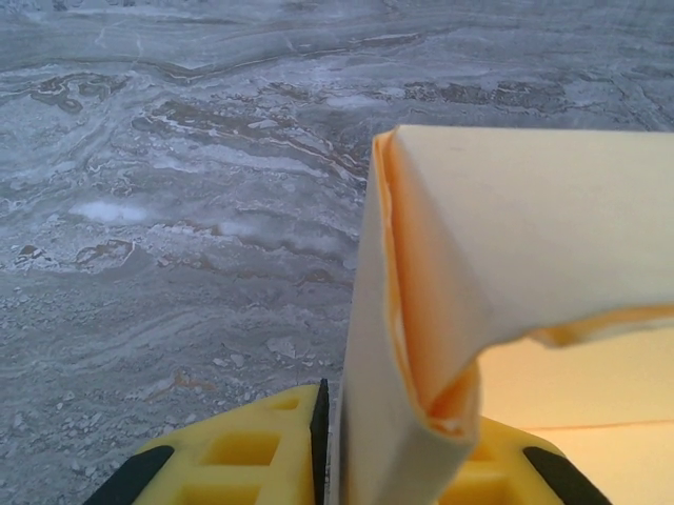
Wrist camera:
depth of the point at (324, 157) (centimetres) = 22.1
distance from the point at (317, 374) to the point at (374, 476) (centimetres) = 7.9
the point at (317, 43) → the point at (245, 205) length (centimetres) = 19.0
